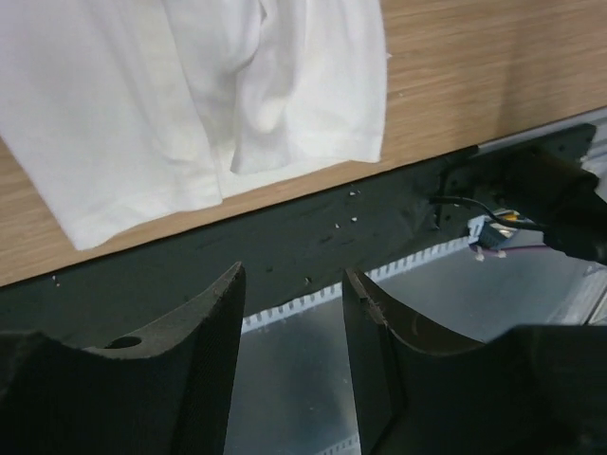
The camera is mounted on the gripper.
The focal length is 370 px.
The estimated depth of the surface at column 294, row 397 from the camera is 45 cm.
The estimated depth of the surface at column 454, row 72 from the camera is 29 cm.
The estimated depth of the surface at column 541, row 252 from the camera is 51 cm.
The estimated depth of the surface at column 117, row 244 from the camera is 26 cm.
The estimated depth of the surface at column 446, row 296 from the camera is 47 cm.
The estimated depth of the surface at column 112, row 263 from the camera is 26 cm.
